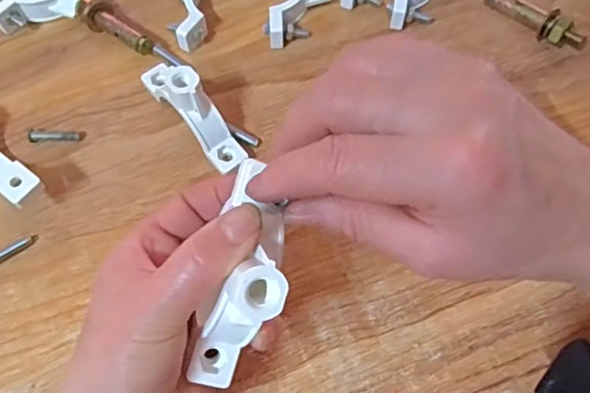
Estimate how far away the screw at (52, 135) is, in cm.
34.3
